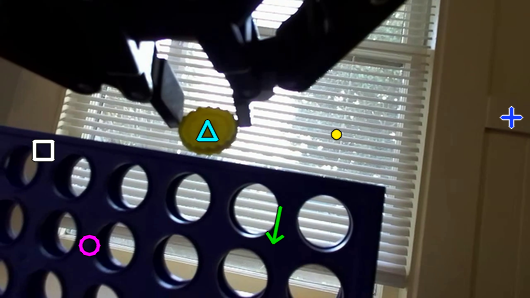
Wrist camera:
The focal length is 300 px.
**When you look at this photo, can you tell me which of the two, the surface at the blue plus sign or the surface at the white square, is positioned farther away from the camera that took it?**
The surface at the blue plus sign.

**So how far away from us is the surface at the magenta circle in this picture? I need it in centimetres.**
16.5cm.

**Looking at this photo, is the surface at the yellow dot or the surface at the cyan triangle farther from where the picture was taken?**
The surface at the yellow dot.

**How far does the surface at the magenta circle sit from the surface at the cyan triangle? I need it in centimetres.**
9.0cm.

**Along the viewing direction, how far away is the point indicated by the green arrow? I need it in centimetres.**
14.8cm.

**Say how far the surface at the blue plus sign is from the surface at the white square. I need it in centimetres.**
88.3cm.

